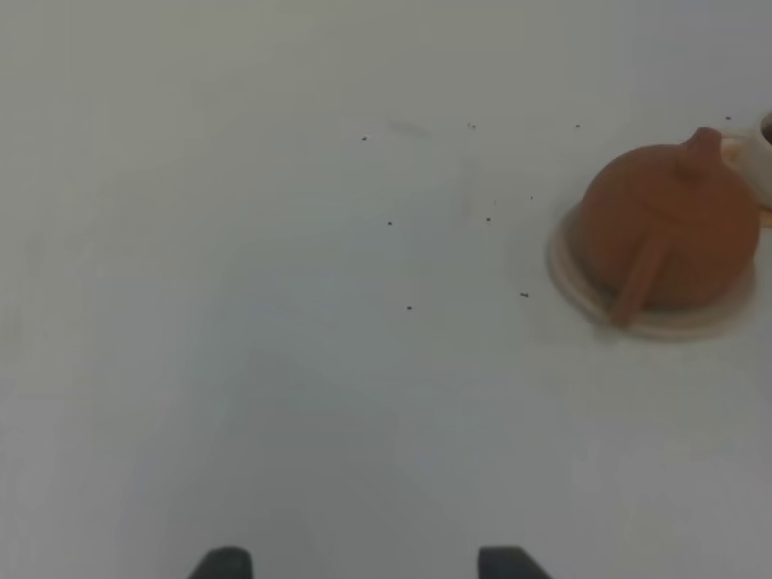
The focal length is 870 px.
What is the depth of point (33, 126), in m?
0.530
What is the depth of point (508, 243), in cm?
46.6
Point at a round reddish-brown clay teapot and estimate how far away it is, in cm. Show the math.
Pixel: (665, 237)
Opposite edges: (624, 154), (706, 303)
Apparent size = √((706 − 624)² + (303 − 154)²) = 170 px
Real size ≈ 8.4 cm
Distance from the camera = focal length × real size / apparent size = 870 × 8.4 / 170 = 43.0 cm
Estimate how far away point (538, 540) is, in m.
0.366
